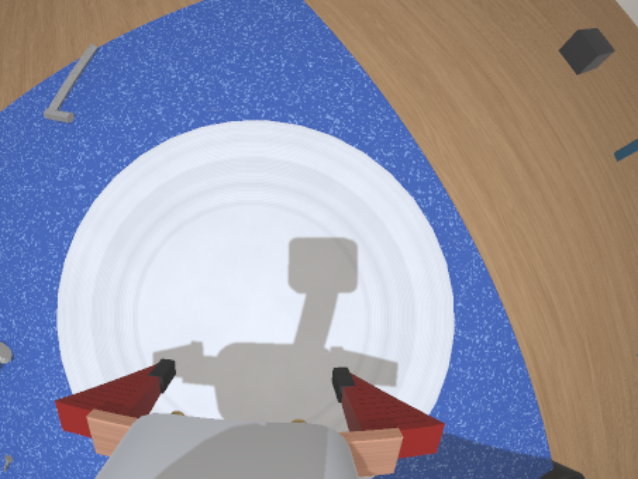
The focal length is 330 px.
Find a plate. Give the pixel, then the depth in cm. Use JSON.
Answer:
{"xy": [257, 278], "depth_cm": 19.8}

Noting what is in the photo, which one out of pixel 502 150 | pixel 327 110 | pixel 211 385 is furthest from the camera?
pixel 502 150

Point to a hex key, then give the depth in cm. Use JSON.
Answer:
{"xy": [66, 89], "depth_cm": 20.8}

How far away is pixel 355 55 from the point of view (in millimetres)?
1104

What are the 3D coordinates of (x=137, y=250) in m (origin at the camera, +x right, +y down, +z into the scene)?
(-0.115, 0.007, 0.188)

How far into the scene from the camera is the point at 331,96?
0.237m

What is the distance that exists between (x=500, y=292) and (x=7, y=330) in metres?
1.172

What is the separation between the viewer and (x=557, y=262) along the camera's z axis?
3.389 feet

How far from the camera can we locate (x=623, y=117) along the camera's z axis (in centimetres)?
132.8

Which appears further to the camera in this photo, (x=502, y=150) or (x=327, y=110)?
(x=502, y=150)

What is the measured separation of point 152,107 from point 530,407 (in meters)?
0.380

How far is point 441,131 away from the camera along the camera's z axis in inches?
42.24

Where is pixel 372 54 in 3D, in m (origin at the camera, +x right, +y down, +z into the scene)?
(0.220, -0.698, 1.115)

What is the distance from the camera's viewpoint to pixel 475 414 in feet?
0.655

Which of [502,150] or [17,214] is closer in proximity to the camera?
[17,214]

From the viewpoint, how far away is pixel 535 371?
3.078 ft

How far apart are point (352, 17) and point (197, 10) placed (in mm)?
1175

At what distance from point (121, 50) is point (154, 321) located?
0.793 feet

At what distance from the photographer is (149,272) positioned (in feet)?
0.623
